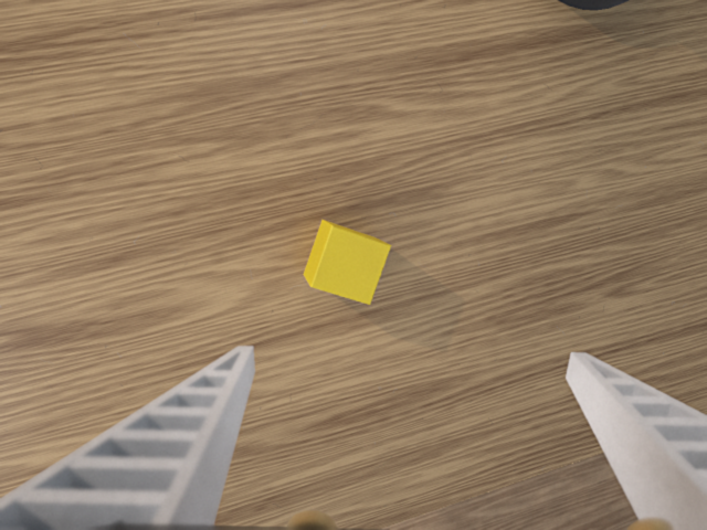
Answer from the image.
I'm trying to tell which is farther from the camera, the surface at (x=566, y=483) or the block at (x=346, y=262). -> surface at (x=566, y=483)
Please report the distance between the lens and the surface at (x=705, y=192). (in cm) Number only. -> 28.7
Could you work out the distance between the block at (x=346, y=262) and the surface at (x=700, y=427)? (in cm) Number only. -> 15.1
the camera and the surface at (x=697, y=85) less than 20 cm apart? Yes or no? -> No
